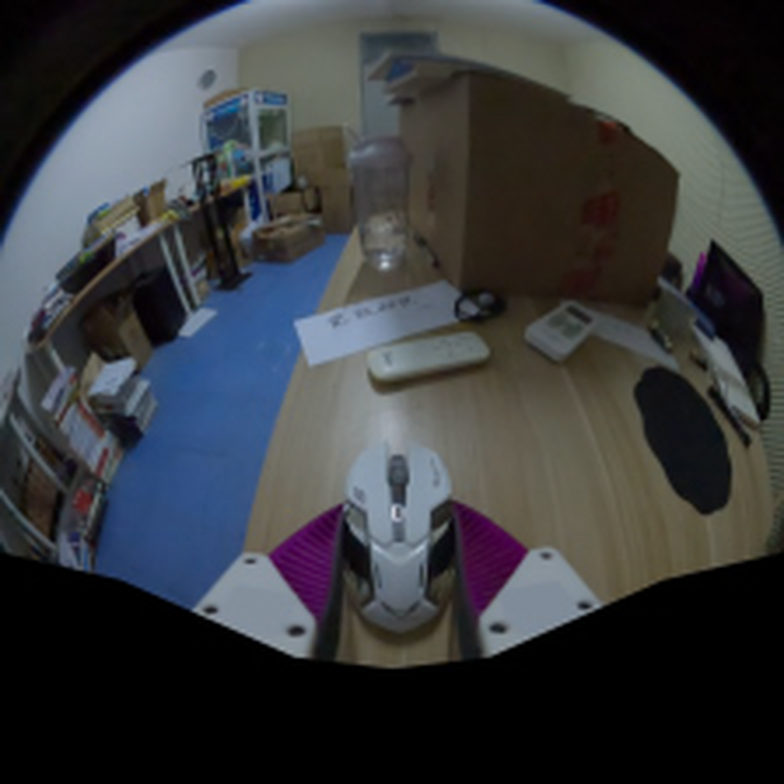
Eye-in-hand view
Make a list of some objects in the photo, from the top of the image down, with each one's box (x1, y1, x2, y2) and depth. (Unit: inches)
- large cardboard box: [290, 126, 354, 186]; 83.4 in
- clear plastic jar: [350, 136, 410, 273]; 12.8 in
- large cardboard box: [315, 168, 354, 234]; 91.6 in
- large cardboard box: [256, 217, 326, 262]; 81.6 in
- white paper sheet: [294, 280, 458, 368]; 14.0 in
- white calculator: [525, 301, 595, 360]; 12.3 in
- white paper sheet: [592, 312, 679, 371]; 13.5 in
- white remote control: [368, 332, 490, 382]; 11.3 in

